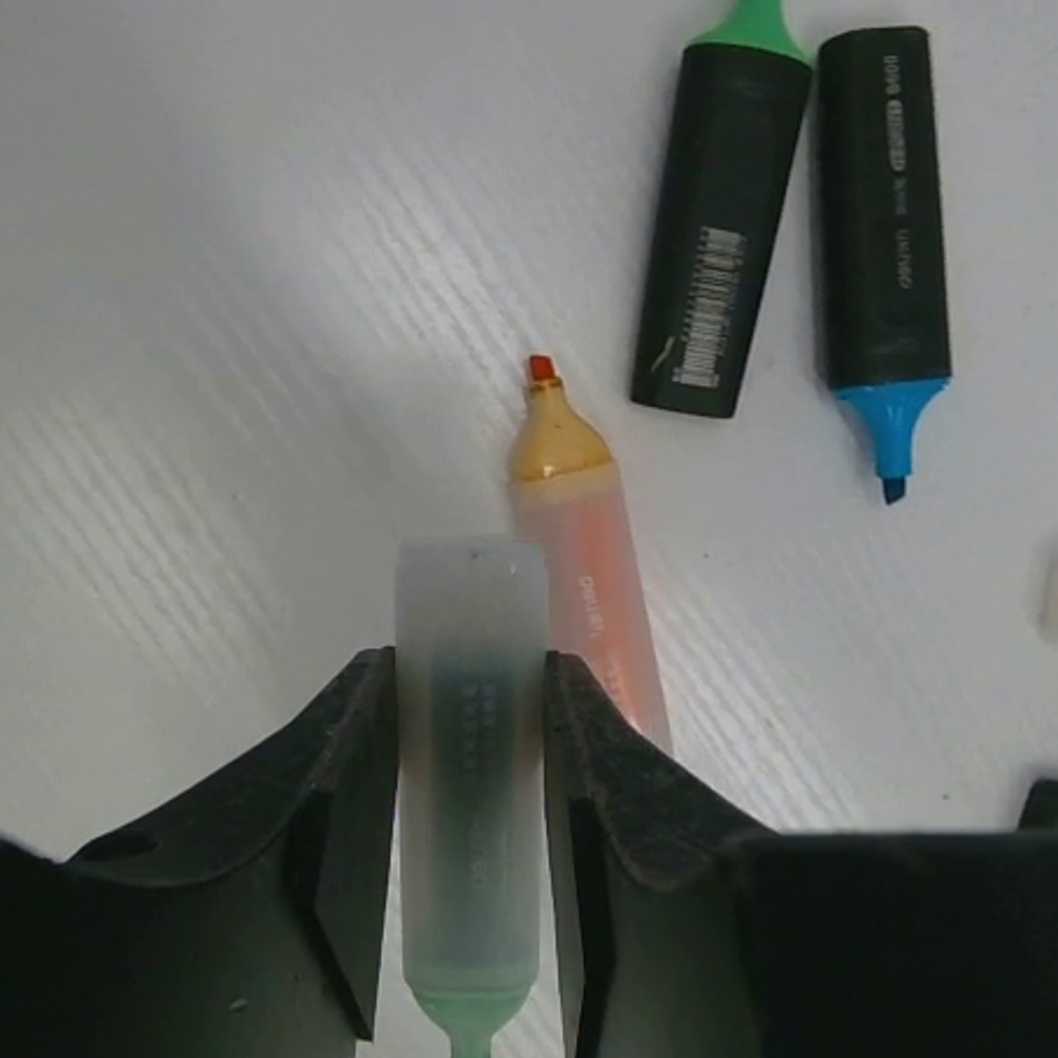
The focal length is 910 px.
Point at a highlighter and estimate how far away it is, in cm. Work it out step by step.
Location: (747, 75)
Edges: (662, 195), (779, 215)
Apparent size = √((779 - 662)² + (215 - 195)²) = 119 px
Actual size ≈ 2.5 cm
Distance from the camera = focal length · actual size / apparent size = 910 · 2.5 / 119 = 19.1 cm
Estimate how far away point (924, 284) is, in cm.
19.2
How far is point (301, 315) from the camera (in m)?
0.193
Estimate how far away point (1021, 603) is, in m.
0.222
